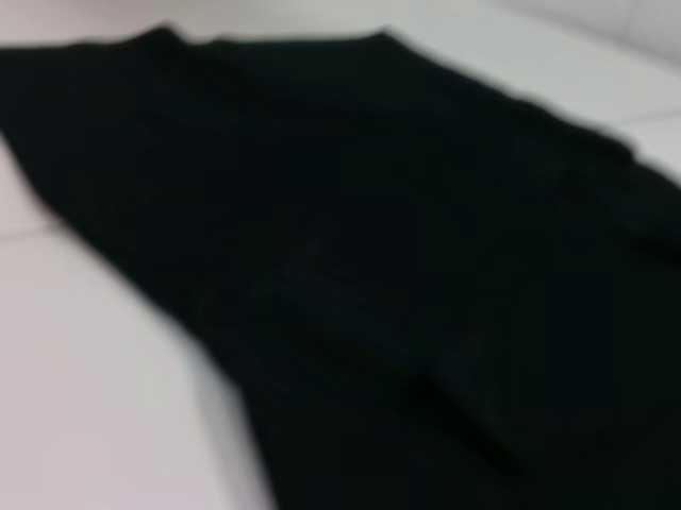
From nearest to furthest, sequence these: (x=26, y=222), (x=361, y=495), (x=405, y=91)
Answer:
(x=361, y=495) → (x=26, y=222) → (x=405, y=91)

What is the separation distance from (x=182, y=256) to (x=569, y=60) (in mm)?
696

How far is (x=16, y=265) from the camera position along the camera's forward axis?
350mm

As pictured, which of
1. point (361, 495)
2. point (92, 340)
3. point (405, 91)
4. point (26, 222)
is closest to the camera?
point (361, 495)

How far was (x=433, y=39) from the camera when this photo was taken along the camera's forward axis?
87.0 cm

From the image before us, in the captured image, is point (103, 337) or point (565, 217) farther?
point (565, 217)

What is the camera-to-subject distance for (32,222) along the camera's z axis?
0.385 meters

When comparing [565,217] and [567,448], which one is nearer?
[567,448]

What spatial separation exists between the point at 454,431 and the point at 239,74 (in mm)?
451

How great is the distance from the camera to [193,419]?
27.8 cm

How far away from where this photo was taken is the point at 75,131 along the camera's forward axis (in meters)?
0.485

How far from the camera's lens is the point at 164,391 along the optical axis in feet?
0.945

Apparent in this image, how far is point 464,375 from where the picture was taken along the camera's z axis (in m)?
0.317

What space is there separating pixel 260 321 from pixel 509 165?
30.1 cm

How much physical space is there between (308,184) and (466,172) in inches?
5.27

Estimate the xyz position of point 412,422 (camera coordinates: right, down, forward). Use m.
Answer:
(0.036, 0.074, 0.293)

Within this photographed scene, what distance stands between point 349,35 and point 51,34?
35.1cm

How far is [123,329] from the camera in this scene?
1.042 ft

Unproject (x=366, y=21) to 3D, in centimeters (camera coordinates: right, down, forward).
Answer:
(4.6, -32.8, 90.1)

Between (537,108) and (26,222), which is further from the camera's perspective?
(537,108)

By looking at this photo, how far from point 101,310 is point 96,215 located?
0.094 m

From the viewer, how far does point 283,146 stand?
0.519m

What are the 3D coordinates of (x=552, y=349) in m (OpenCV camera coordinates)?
(0.118, 0.049, 0.350)
